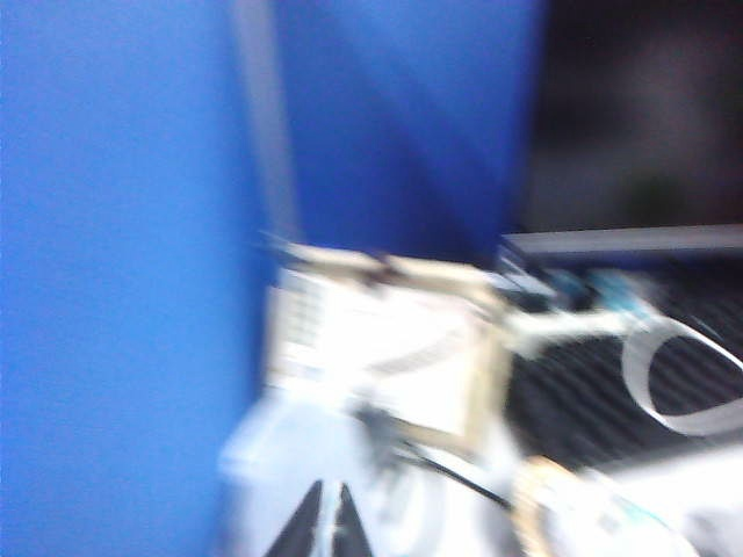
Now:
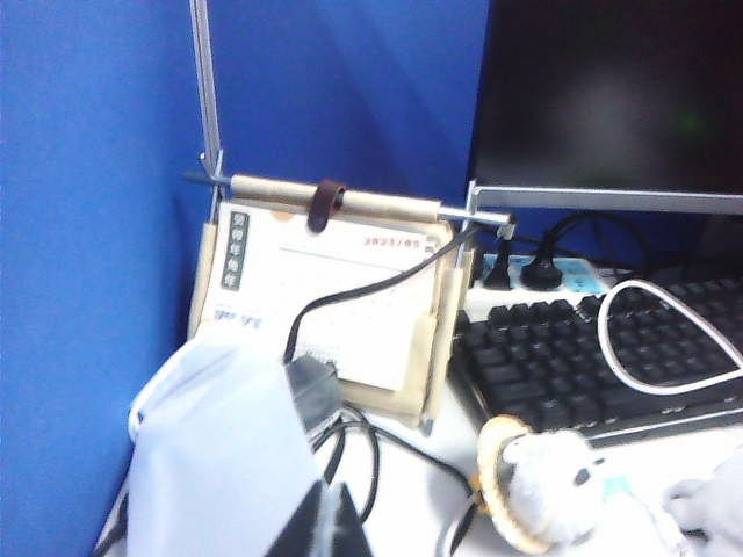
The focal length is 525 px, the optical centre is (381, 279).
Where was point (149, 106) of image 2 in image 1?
[229, 206]
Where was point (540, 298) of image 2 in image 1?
[584, 331]
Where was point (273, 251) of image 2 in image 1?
[339, 314]
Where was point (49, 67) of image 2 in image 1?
[165, 236]
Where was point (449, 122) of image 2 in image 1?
[491, 158]
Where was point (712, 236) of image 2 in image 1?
out of view
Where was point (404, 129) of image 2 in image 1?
[448, 167]
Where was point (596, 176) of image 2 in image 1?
[630, 228]
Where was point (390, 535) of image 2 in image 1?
out of view
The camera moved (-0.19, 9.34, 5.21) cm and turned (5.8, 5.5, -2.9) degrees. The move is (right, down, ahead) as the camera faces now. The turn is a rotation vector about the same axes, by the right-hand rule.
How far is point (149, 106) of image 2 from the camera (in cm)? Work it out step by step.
Match in image 1: (229, 206)
Lens distortion: small
Corrected for the turn = (229, 206) rotated by (-5.8, -5.5, 2.9) degrees = (177, 249)
Parallax in y = 249 - 106 = 143 px
Pixels from centre = 249 - 279 = -30 px
Depth = (focal length · move down - pixels from centre · move ahead) / parallax = (525 · 9.34 - (-30) · 5.21) / 143 = (4903.5 - (-156.3)) / 143 = 5059.8 / 143 = 35.4 cm
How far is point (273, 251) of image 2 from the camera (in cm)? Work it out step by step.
Match in image 1: (339, 314)
Lens distortion: small
Corrected for the turn = (339, 314) rotated by (-5.8, -5.5, 2.9) degrees = (284, 365)
Parallax in y = 365 - 251 = 114 px
Pixels from centre = 365 - 279 = 86 px
Depth = (focal length · move down - pixels from centre · move ahead) / parallax = (525 · 9.34 - 86 · 5.21) / 114 = (4903.5 - 448.06) / 114 = 4455.44 / 114 = 39.1 cm
